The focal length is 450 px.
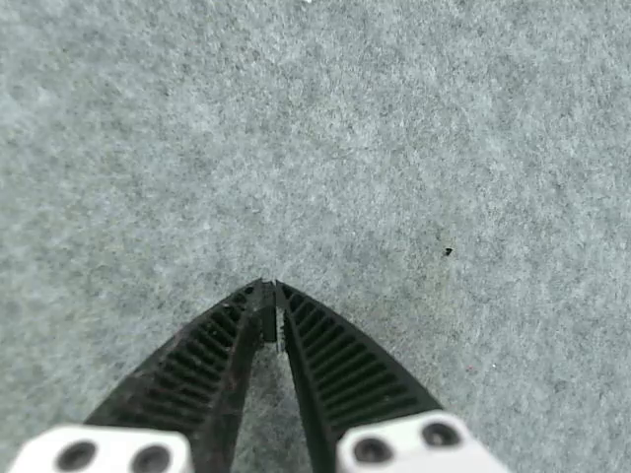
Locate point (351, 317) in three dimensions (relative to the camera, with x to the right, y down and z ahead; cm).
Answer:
(1.3, 2.8, 14.4)

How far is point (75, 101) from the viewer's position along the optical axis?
0.117 metres

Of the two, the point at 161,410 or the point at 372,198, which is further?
the point at 372,198

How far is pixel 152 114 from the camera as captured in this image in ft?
0.404

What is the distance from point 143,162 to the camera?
0.122 meters

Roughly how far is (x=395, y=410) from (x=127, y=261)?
0.077m

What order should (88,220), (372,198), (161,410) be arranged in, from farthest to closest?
(372,198) > (88,220) > (161,410)

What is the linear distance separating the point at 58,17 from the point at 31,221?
0.054 meters

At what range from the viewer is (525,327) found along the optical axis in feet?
0.566

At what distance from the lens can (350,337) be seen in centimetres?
10.5

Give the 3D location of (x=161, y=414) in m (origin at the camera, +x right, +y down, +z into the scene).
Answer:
(-0.028, 0.034, 0.084)

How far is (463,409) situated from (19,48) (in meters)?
0.175

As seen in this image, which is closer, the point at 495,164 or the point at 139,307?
the point at 139,307

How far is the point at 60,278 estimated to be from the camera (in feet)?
0.370

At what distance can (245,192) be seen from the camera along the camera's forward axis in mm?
132

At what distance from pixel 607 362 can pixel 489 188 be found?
91 millimetres

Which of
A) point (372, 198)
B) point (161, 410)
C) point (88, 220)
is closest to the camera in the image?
point (161, 410)

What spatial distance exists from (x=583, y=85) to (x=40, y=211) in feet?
0.690

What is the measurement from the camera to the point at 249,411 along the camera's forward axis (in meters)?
0.128

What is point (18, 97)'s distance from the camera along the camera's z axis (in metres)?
0.112

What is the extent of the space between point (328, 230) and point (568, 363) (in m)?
0.116

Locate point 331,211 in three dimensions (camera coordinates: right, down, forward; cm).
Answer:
(0.7, -0.6, 14.3)

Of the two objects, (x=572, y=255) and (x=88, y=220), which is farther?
(x=572, y=255)
